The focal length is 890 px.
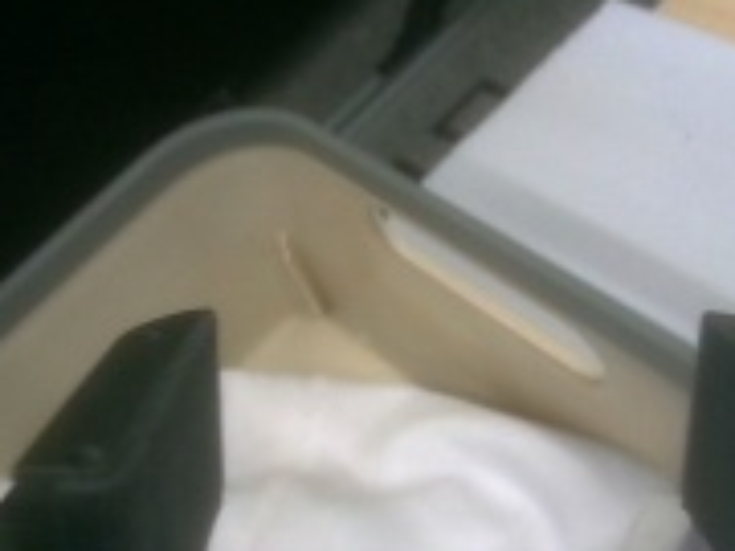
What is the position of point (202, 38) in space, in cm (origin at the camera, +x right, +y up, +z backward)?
(-24.9, 35.6, -135.9)

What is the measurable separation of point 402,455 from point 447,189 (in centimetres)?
11.9

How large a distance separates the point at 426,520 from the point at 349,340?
80 millimetres

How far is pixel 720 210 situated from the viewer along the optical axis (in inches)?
11.57

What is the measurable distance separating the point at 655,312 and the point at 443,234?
9.8 centimetres

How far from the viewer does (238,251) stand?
0.952ft

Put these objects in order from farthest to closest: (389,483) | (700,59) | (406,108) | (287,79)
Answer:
(287,79)
(406,108)
(700,59)
(389,483)

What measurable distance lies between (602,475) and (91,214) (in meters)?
0.16

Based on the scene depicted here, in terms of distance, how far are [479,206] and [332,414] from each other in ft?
0.34

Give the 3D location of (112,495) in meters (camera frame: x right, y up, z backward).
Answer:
(-0.020, -0.017, -0.068)

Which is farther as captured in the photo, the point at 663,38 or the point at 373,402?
the point at 663,38

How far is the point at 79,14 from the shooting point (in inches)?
46.72

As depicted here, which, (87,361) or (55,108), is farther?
(55,108)

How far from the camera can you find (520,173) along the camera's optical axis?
13.02 inches

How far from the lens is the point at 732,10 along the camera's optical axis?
375 mm

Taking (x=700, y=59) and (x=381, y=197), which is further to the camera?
(x=700, y=59)

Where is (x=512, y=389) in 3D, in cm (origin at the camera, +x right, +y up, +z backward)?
(4.1, -3.3, -25.2)

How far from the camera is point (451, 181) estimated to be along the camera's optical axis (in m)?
0.34

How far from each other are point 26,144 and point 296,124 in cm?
106.8

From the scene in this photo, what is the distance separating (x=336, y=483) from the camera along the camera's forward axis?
26.2cm

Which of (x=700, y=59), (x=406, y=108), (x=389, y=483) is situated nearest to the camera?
(x=389, y=483)

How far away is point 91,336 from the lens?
269 mm

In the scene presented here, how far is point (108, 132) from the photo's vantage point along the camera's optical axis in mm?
1306
